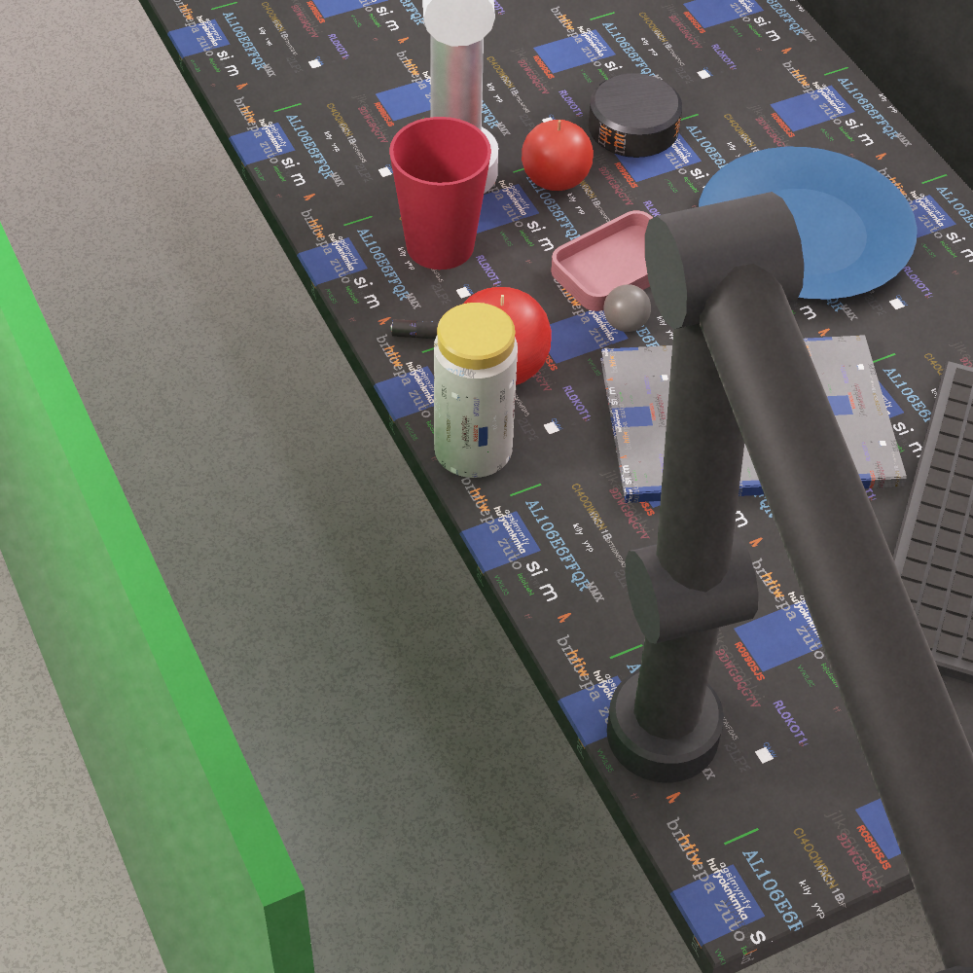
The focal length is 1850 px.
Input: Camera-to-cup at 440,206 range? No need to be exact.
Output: 154cm
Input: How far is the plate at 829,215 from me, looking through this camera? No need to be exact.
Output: 166cm
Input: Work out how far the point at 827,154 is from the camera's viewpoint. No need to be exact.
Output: 169cm
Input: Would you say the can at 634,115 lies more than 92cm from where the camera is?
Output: yes
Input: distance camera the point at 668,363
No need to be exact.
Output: 153cm
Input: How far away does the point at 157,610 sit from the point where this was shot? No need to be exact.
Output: 94cm
